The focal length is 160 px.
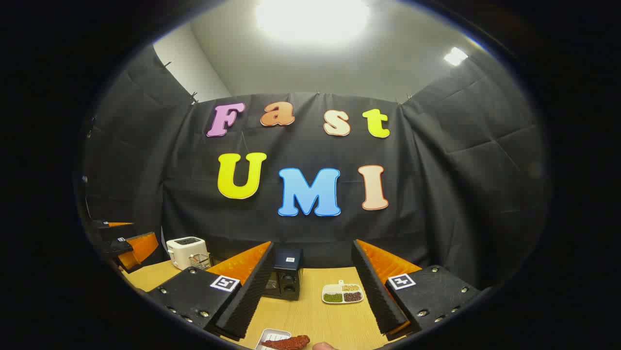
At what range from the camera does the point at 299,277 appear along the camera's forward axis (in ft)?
1.345

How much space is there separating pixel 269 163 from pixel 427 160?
3.290 feet

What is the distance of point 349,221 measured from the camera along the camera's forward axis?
2.625ft

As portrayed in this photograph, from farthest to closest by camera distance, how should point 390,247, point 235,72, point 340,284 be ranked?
point 235,72, point 390,247, point 340,284

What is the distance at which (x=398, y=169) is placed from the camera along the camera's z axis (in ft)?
2.913

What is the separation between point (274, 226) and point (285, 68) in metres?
2.242

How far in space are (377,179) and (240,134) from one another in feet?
3.022

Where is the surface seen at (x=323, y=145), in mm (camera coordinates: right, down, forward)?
(71, -222, 918)

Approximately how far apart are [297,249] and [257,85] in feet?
8.347

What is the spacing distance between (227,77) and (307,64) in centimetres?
129.1

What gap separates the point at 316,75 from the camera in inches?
69.79

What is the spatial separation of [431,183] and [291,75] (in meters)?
2.267

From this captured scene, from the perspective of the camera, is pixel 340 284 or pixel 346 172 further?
pixel 346 172

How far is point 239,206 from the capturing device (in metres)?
0.806

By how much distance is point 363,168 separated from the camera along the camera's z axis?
2.881 feet

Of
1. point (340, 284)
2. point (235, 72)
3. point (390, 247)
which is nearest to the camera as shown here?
point (340, 284)

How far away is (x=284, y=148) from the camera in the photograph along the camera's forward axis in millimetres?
906

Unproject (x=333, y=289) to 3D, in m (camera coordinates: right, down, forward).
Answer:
(0.082, 0.494, 0.461)

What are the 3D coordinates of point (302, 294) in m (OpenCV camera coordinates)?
(-0.039, 0.507, 0.443)

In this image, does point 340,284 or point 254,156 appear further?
point 254,156

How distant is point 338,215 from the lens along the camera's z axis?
2.657ft

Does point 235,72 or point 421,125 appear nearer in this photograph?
point 421,125

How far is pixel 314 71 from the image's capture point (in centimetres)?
170.5
